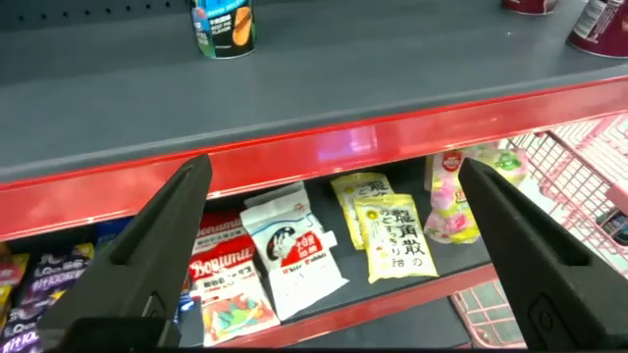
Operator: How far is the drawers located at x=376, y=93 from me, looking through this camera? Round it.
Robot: I don't see the drawers anywhere in the frame.
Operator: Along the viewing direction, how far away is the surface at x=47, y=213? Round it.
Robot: 9 inches.
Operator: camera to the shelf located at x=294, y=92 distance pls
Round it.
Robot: 11 inches.
